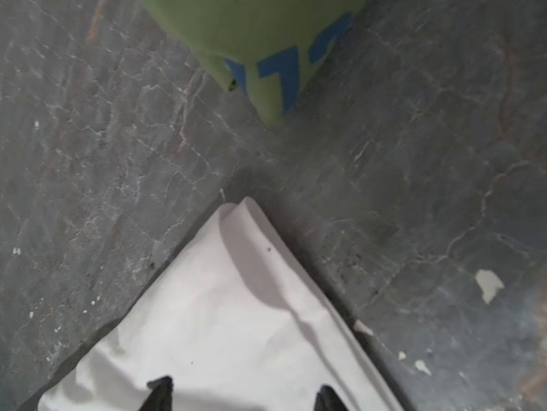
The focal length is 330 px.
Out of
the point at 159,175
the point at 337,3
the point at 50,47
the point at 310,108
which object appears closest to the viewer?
the point at 337,3

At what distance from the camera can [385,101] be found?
0.421 feet

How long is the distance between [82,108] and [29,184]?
0.089 metres

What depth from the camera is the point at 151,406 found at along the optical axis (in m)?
0.079

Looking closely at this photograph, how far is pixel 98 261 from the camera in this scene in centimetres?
21.6

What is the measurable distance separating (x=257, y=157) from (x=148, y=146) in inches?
2.86

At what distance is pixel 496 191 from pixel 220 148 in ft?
0.377

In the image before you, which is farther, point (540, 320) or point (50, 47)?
point (50, 47)

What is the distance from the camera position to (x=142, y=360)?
0.184 meters

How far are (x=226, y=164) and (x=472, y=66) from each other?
0.343ft

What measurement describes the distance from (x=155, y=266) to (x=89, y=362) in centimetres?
8.2

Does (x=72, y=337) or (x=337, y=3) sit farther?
(x=72, y=337)

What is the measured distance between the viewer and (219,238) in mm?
148

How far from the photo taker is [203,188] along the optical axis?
17.1cm

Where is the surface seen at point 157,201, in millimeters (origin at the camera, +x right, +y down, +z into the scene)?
(-68, -2, 187)

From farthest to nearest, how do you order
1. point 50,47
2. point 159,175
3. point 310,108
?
point 50,47 → point 159,175 → point 310,108

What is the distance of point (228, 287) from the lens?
14.9 centimetres

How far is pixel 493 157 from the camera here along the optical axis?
115 mm

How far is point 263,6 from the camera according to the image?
0.105 metres

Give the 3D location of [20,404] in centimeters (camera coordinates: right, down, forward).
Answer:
(-24.0, 17.6, 28.9)

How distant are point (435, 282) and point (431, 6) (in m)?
0.091

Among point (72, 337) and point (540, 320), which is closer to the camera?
point (540, 320)

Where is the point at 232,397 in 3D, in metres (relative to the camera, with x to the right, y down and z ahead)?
(-0.021, 0.090, 0.161)
